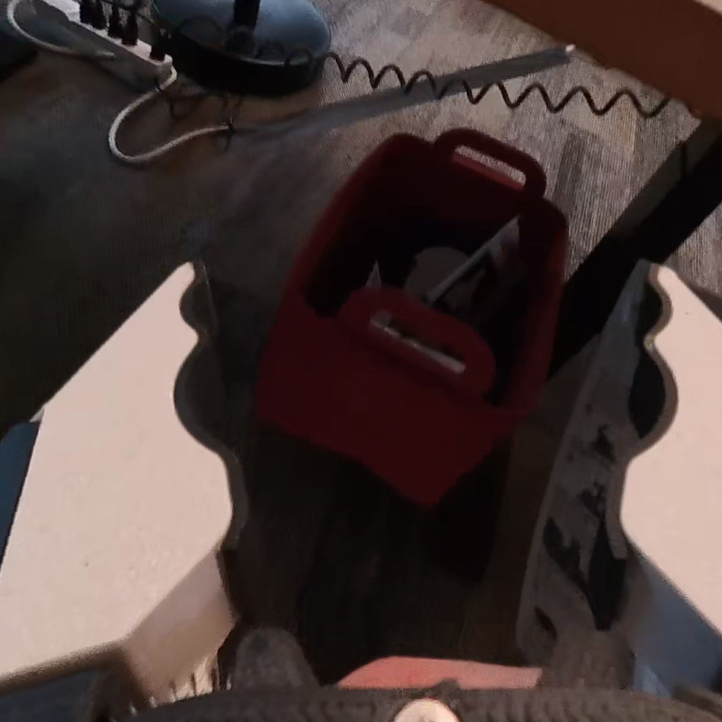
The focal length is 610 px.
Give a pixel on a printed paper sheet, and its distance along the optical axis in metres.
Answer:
(589, 452), 0.520 metres

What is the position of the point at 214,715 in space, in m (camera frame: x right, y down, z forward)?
(-0.011, 0.029, 0.055)

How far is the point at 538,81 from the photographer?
1.66 metres

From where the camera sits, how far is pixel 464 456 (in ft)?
2.43

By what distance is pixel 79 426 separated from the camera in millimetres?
91

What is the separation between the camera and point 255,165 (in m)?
1.16

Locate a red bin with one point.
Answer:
(407, 333)

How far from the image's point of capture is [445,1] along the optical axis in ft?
5.79

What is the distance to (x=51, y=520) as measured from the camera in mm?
78

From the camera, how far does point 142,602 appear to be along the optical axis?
6.9cm

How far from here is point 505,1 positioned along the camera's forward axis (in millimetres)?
206
